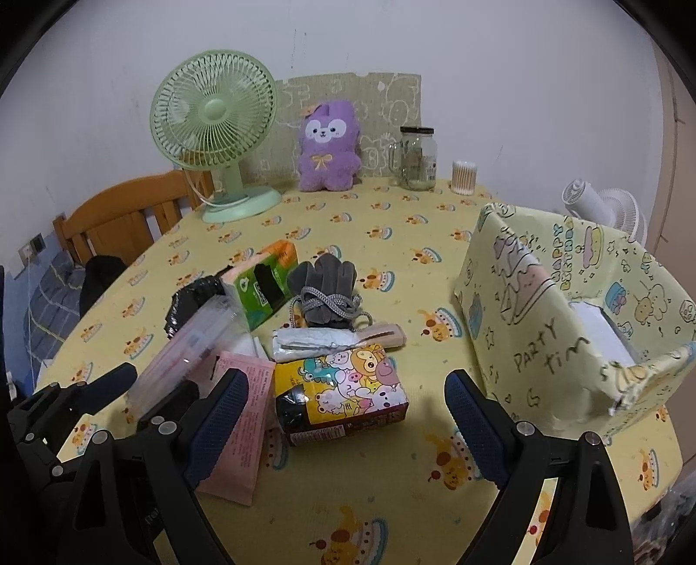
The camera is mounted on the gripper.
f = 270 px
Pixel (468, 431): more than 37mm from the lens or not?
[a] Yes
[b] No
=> [a] Yes
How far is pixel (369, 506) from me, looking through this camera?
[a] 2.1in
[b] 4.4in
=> [b] 4.4in
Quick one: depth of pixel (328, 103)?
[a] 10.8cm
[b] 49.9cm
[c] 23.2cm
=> [b] 49.9cm
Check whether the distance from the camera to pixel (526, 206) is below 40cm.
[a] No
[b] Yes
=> [a] No
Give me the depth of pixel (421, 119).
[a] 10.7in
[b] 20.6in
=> [b] 20.6in
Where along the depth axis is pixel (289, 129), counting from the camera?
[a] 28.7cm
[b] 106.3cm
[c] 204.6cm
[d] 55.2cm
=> [d] 55.2cm
